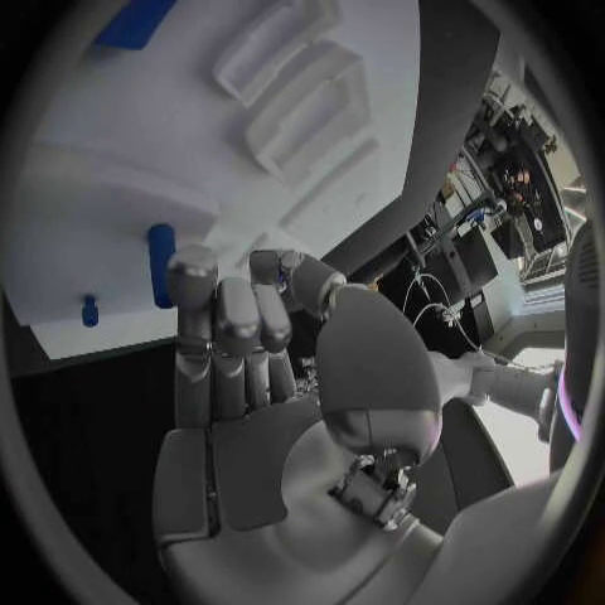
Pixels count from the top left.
> Out of the spot at pixel column 397, row 165 and the spot at pixel column 193, row 192, which is closer in? Reply in plain English.
The closer one is the spot at pixel column 193, row 192.
> What's the range from the camera to the spot at pixel column 241, row 251? Reply in plain English.
It's 0.165m away.
> Seen from the camera, which is farther off, the spot at pixel column 199, row 227 or the spot at pixel column 237, row 232? Reply in plain English.
That's the spot at pixel column 237, row 232.
> Please determine how far apart the spot at pixel column 397, row 165 and the spot at pixel column 241, row 251 are. Reply in plain English.
The distance is about 0.195m.
> Determine whether the spot at pixel column 349, row 161 or the spot at pixel column 295, row 180 is closer to the camera. Reply in plain English.
The spot at pixel column 295, row 180 is closer to the camera.
> how far the spot at pixel column 349, row 161 from the spot at pixel column 237, row 232
Reply in plain English.
Straight line: 0.111m.
